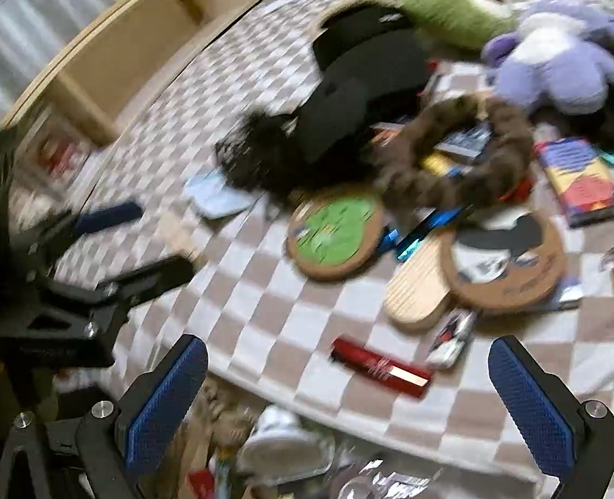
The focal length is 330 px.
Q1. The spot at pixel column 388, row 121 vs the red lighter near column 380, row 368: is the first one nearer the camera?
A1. no

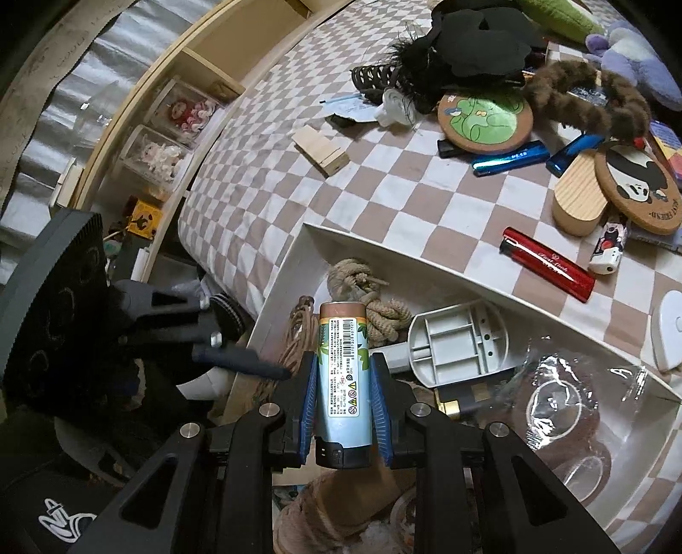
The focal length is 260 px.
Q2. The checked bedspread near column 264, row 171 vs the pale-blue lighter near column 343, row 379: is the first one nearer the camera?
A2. no

